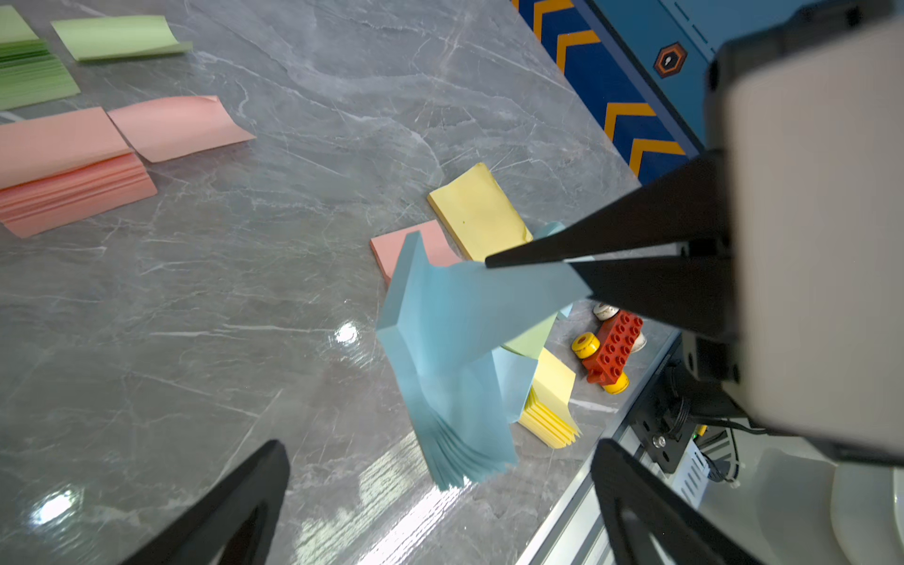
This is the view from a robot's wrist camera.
Question: In the picture from the camera on the wrist, what's the up/down difference between the pink page at 177,126 and the gripper's direction line?
[A] up: 74 millimeters [B] down: 74 millimeters
Answer: A

Question: right shift needed to reach the pink page at 177,126?
[A] No [B] Yes
Answer: A

Question: Distance from the jaw tips to the pink page at 177,126 along the approach axis?
[A] 228 millimeters [B] 123 millimeters
Answer: A

